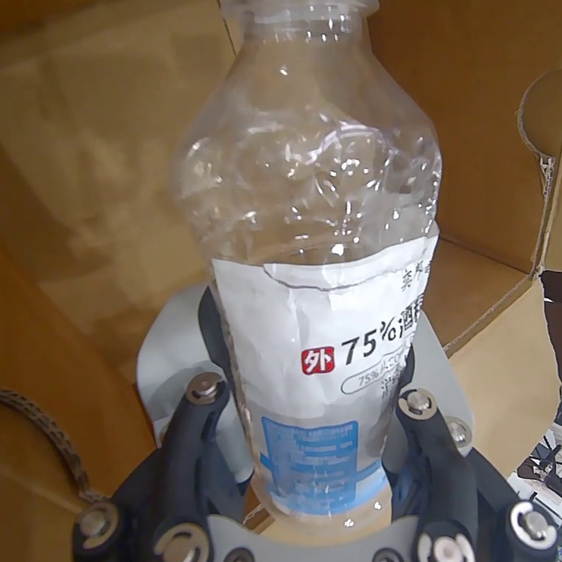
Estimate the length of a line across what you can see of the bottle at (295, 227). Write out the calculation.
Actual size ~ 5.4 cm
Edge pixels: (191, 227), (436, 227)
Size in the image = 436 - 191 = 245 px
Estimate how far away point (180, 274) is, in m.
0.260
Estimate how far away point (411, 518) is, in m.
0.064
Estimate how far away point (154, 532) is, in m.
0.064
